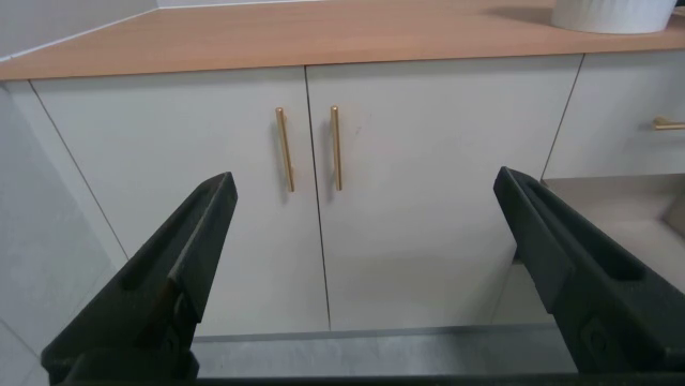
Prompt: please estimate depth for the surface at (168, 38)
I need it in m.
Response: Around 0.534 m.

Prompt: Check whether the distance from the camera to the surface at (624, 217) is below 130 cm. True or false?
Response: True.

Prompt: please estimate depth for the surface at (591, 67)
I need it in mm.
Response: Around 450 mm.

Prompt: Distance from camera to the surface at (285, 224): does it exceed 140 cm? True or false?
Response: False.

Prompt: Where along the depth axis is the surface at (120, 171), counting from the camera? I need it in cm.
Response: Around 51.7 cm.

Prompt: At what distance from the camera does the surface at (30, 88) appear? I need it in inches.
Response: Around 17.7 in.

